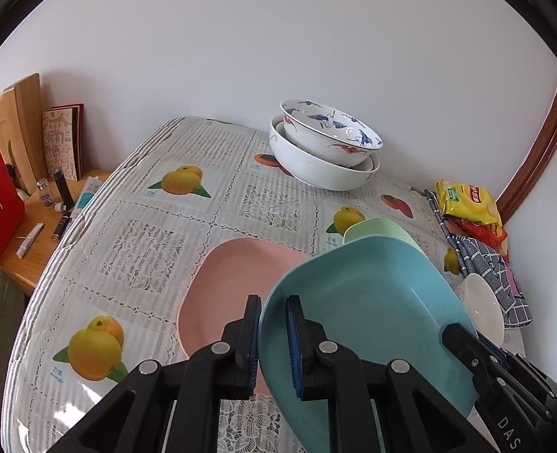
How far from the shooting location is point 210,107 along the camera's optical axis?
1.453 ft

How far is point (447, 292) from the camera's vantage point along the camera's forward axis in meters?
0.136

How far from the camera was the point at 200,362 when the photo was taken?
0.065m

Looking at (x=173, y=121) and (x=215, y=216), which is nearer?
(x=215, y=216)

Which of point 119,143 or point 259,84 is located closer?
point 259,84

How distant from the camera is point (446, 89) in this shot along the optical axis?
365 mm

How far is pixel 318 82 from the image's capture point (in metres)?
0.404

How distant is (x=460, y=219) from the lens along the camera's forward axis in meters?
0.452

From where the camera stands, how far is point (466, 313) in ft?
0.388

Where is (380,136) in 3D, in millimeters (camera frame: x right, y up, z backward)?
(229, 205, -470)

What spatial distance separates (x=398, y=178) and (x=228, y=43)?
49.5cm

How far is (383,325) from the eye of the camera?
0.445 ft

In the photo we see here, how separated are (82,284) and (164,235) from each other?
0.107 meters

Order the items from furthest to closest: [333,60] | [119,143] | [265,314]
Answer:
1. [119,143]
2. [333,60]
3. [265,314]

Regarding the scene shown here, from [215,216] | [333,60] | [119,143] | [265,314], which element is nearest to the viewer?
[265,314]

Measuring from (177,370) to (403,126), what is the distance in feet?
1.868

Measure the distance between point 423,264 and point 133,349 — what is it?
24.2cm

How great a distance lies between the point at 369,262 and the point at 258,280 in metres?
0.113

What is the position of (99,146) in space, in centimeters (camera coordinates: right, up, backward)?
(-48.3, 23.0, -48.0)

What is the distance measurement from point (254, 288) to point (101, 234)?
7.28 inches

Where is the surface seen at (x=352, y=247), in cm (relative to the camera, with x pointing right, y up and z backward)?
(4.7, -1.3, -14.5)

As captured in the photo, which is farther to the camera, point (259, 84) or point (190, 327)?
point (259, 84)

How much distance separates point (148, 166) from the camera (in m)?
0.308
